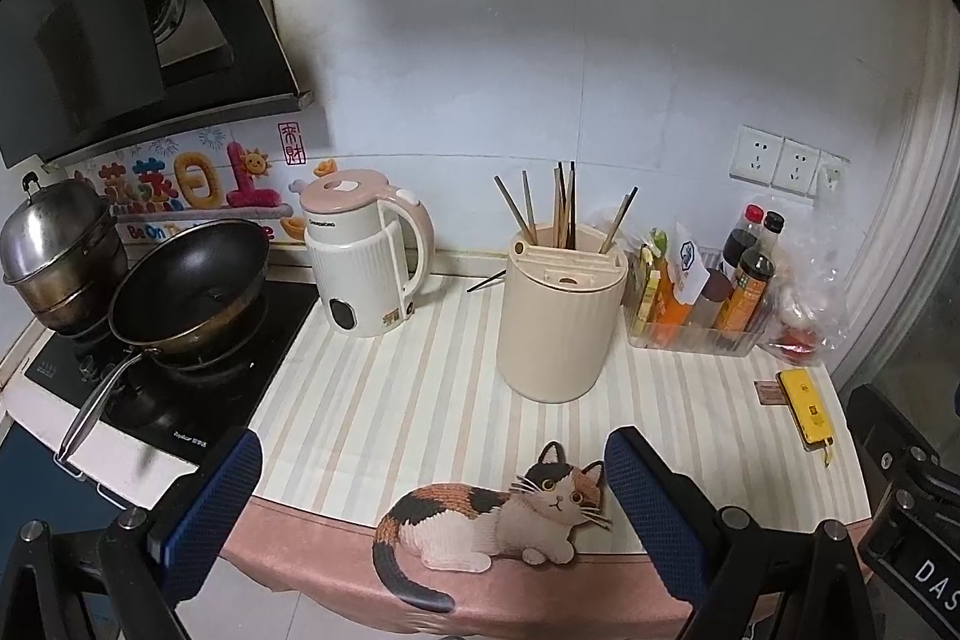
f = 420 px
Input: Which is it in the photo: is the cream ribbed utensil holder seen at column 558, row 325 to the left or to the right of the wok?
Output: right
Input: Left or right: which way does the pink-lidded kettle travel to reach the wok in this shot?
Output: left
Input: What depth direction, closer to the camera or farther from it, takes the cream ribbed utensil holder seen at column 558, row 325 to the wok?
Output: farther
